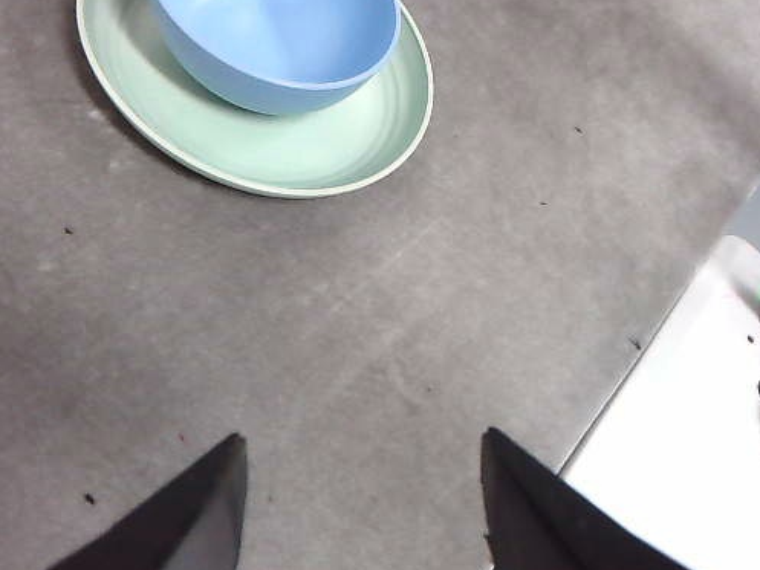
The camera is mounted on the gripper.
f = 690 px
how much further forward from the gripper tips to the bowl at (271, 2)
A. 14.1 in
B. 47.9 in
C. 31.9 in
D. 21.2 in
A
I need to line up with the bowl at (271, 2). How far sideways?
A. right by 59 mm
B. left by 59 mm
B
